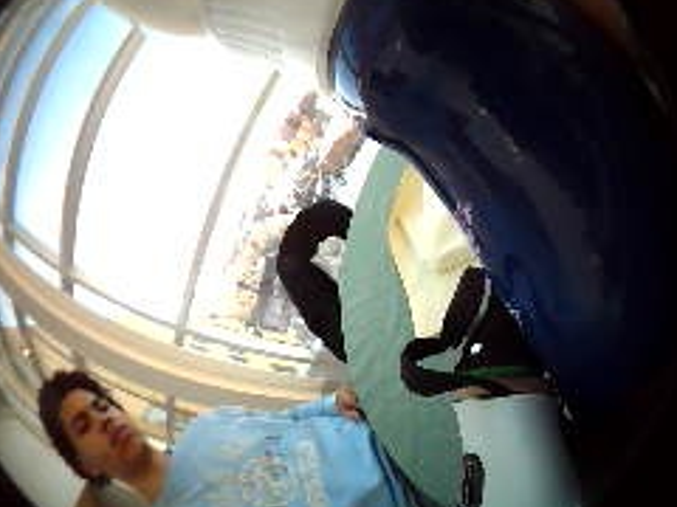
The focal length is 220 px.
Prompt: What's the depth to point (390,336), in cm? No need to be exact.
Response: Depth: 35 cm.

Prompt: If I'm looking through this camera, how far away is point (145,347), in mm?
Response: Around 1183 mm.

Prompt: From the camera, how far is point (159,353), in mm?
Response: Maybe 1223 mm.

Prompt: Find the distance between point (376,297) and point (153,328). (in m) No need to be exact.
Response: Approximately 2.10 m.

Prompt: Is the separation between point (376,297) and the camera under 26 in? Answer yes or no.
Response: yes

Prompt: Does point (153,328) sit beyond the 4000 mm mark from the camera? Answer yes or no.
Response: no

